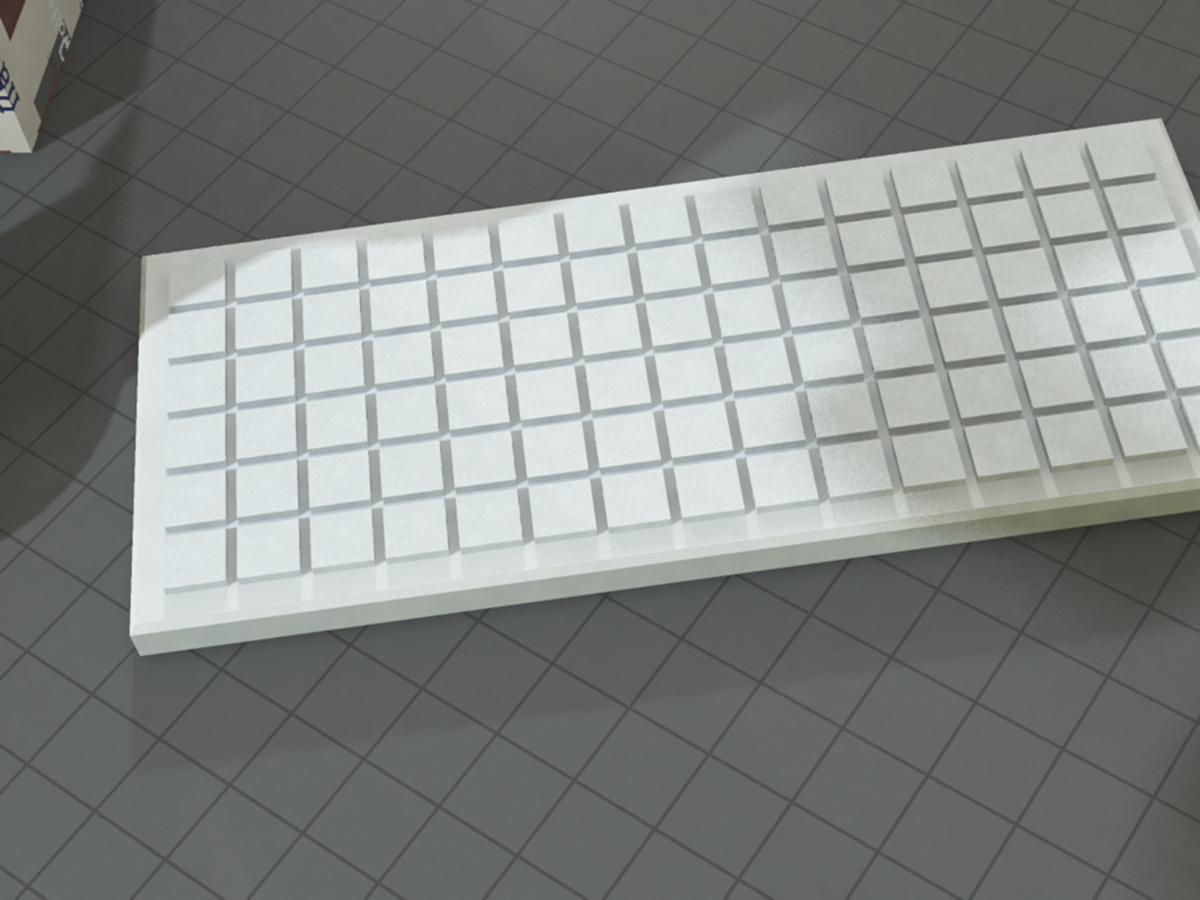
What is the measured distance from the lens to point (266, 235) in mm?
595

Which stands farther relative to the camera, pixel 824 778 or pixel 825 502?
pixel 825 502

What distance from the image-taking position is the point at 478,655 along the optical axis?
50.3 cm

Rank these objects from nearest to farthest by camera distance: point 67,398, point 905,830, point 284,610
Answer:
1. point 905,830
2. point 284,610
3. point 67,398

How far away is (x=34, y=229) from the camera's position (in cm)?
60.4

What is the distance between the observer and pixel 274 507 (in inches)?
20.25

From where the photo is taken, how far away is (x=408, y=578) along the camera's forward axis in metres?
0.502

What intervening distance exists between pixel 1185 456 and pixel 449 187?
0.232 metres

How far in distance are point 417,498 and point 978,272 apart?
0.544 feet

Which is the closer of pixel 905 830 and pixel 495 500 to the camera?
pixel 905 830

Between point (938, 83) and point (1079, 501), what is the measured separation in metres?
0.169

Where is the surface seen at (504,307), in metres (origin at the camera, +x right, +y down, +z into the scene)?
(-0.027, -0.040, 0.553)

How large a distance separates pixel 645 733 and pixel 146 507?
14.6cm

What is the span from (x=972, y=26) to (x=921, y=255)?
115mm

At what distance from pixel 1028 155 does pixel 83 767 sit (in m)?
0.310

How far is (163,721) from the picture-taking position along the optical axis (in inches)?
19.63

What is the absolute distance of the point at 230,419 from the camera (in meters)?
0.537

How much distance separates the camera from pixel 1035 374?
1.712 ft

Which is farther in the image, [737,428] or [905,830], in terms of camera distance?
[737,428]

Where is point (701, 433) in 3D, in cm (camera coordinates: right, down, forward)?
(2.7, -0.4, 51.8)

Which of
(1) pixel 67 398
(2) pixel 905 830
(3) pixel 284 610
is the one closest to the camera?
(2) pixel 905 830

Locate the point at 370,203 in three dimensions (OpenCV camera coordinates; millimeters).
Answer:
(-70, -75, 600)

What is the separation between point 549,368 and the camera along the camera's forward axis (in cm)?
53.9
